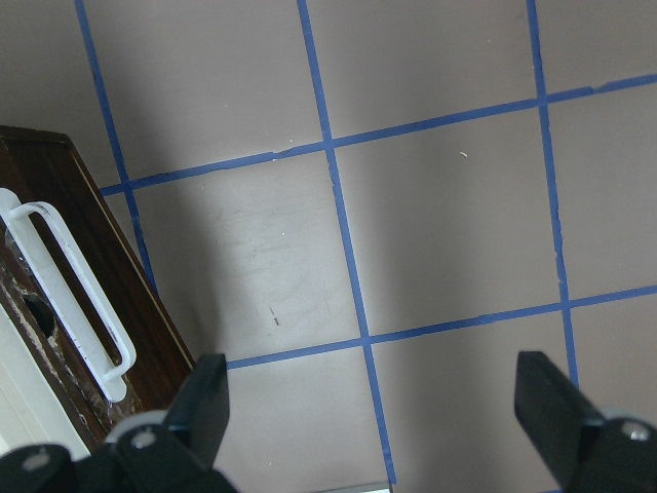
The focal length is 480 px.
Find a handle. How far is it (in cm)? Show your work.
Pixel: (14, 213)
Opposite edges: (23, 204), (121, 374)
Apparent size = √((121 - 23)² + (374 - 204)²) = 196 px
Physical size ≈ 16.2 cm
Distance = focal length · physical size / apparent size = 480 · 16.2 / 196 = 39.7 cm
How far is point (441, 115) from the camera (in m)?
0.529
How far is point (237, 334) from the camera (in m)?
0.580
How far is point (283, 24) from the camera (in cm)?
51.5
